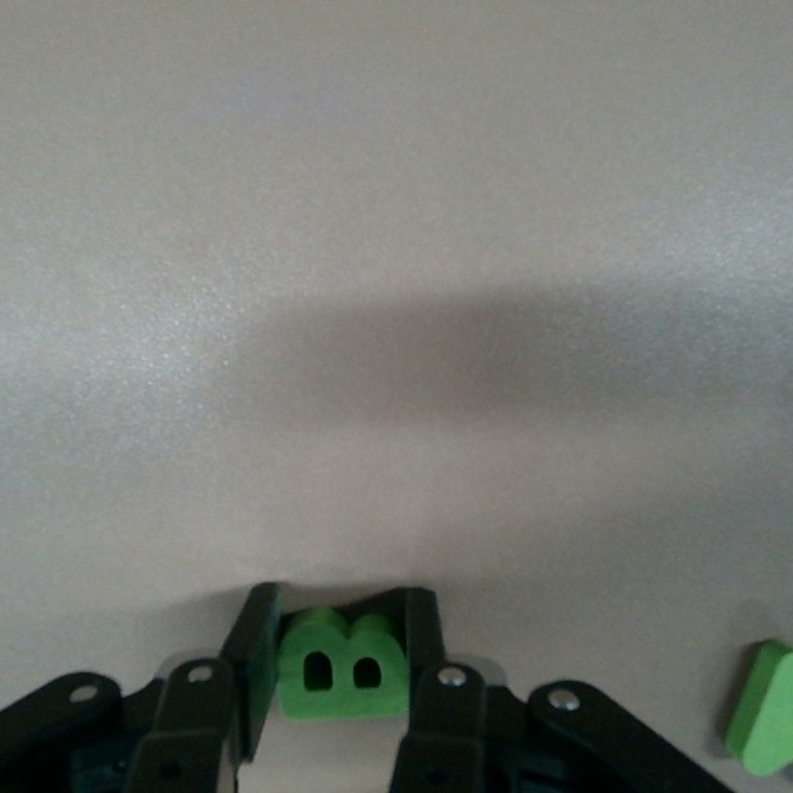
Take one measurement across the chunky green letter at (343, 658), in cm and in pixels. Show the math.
True size ≈ 2.1 cm
Edge pixels: (343, 620), (343, 717)
Size in pixels = 717 - 620 = 97 px
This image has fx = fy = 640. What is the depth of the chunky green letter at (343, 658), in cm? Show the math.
Distance from the camera = focal length * true size / size in pixels = 640 * 2.1 / 97 = 13.9 cm
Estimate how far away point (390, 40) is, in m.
0.144
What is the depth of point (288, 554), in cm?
15.5
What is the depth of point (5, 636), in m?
0.156
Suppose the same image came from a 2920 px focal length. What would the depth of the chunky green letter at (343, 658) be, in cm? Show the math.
Distance from the camera = focal length * true size / size in pixels = 2920 * 2.1 / 97 = 63.2 cm
